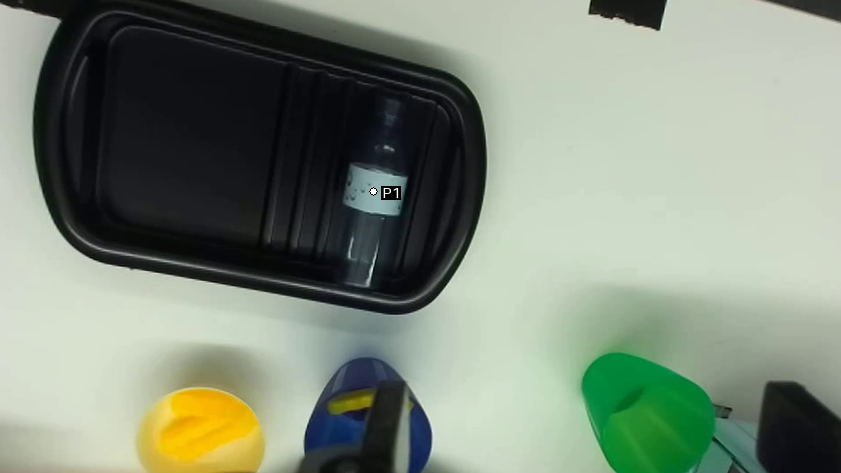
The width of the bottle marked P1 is 3.5 cm.
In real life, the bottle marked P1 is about 11.8 cm long.
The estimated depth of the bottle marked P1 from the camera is 38.9 cm.
